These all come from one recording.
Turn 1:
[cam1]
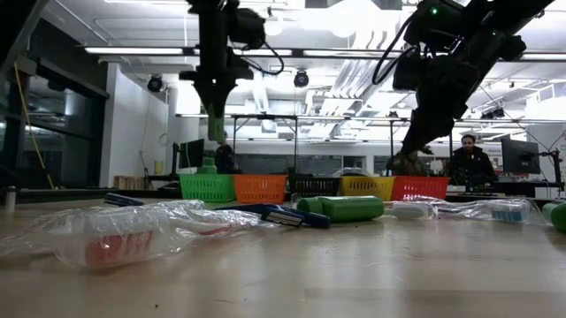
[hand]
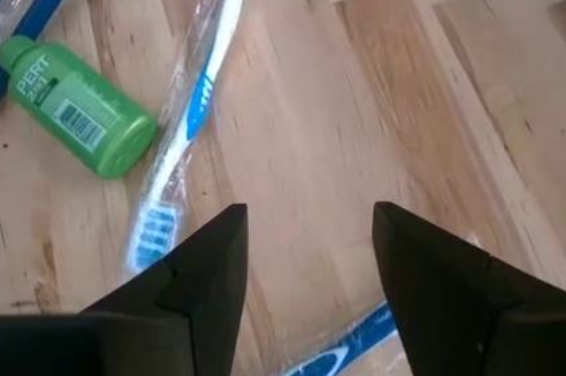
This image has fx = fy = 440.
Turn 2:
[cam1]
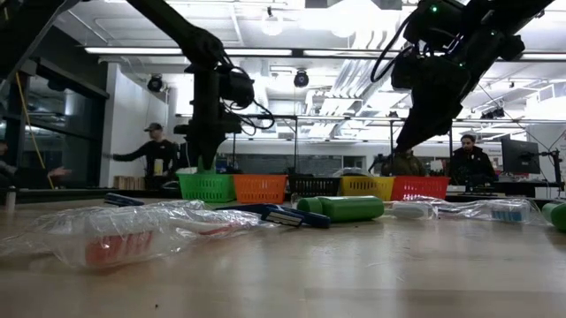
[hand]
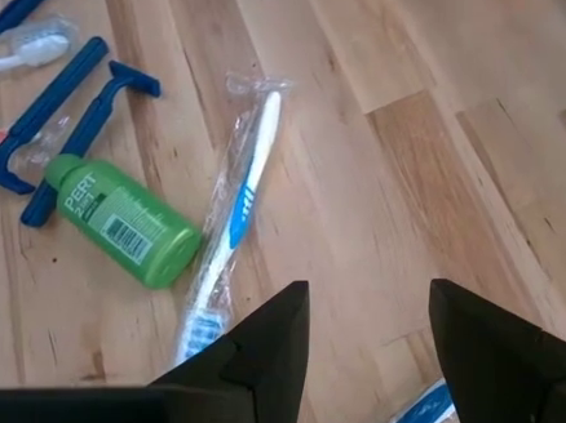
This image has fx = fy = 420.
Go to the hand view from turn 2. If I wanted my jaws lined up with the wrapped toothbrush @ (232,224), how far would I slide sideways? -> Left 6.5 centimeters.
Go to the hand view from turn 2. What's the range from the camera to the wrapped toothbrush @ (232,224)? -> 21.6 centimeters.
